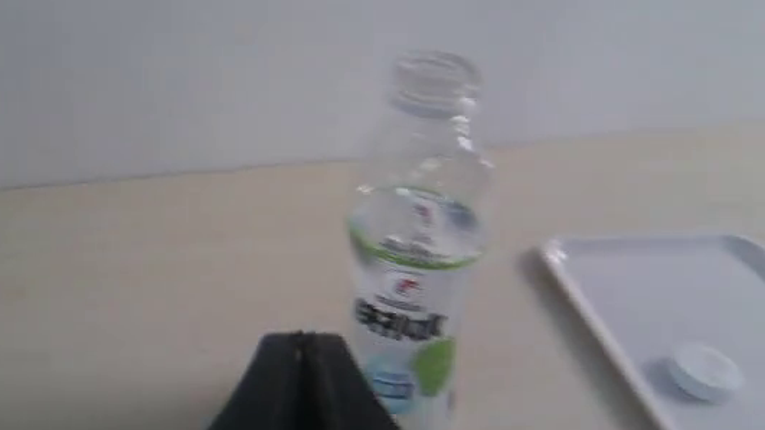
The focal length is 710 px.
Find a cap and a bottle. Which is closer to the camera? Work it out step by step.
Cap: pixel (703, 374), depth ≈ 45.7 cm
Bottle: pixel (417, 257), depth ≈ 33.1 cm
Compare the depths: 33.1 < 45.7
Closer to the camera: bottle
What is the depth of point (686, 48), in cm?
71.3
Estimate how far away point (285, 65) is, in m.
0.610
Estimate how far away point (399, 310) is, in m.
0.350
